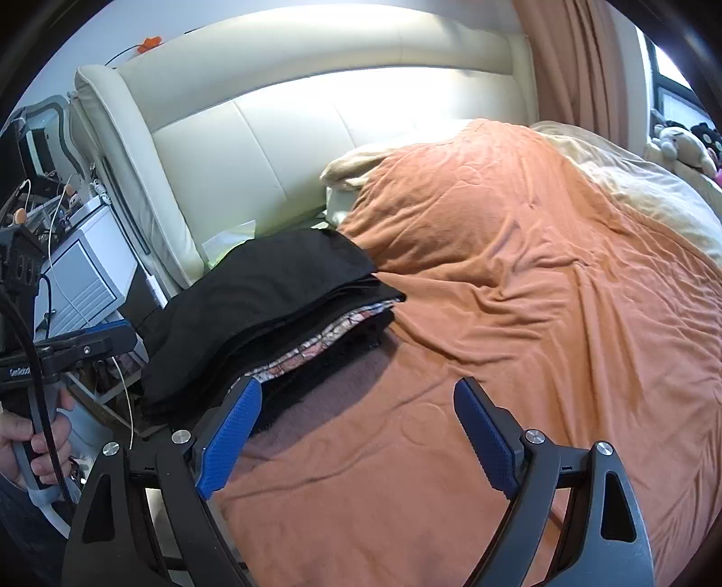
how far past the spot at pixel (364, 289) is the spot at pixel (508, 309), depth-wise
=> around 0.053 m
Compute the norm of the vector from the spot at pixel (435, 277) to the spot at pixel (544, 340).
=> around 0.198 m
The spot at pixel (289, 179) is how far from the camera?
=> around 0.615 m
